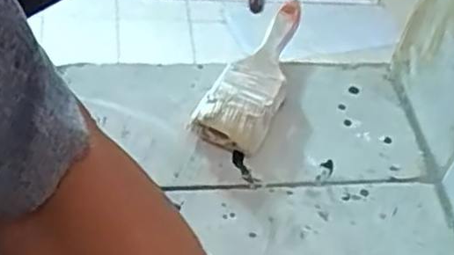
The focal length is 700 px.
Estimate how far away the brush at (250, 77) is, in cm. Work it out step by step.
Edges: (299, 2), (209, 142)
Actual span parallel to the image plane ≈ 13.0 cm
Span in pixels = √((299 - 209)² + (142 - 2)²) = 166 px
Depth = focal length × actual span / span in pixels = 700 × 13.0 / 166 = 54.8 cm
